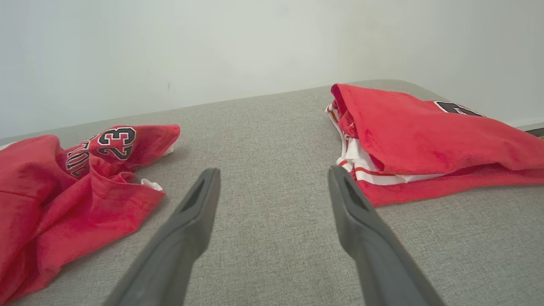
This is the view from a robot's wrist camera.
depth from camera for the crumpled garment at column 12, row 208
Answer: That's 19.5cm.
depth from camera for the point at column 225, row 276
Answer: That's 19.7cm.
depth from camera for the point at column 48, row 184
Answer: That's 21.7cm.
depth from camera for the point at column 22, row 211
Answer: That's 19.7cm.
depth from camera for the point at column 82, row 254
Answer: That's 20.8cm.
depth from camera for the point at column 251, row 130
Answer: That's 36.2cm.
